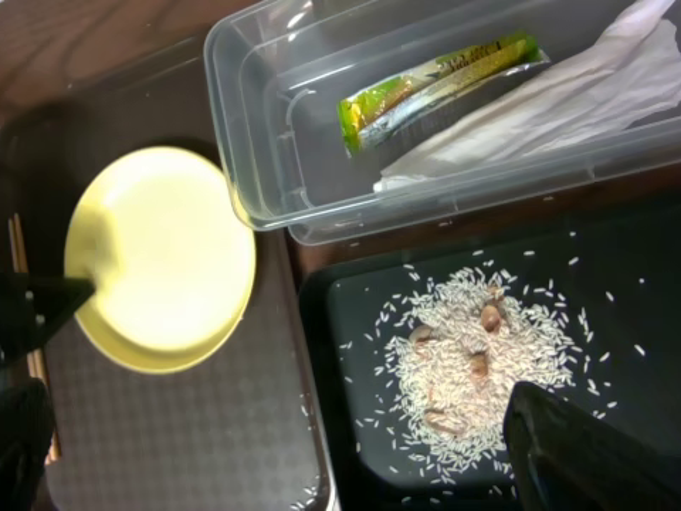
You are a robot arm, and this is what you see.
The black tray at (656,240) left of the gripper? no
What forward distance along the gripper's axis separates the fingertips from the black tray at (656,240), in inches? About 7.3 in.
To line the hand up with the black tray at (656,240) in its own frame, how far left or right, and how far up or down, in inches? 9.2 in right and 1.5 in down.
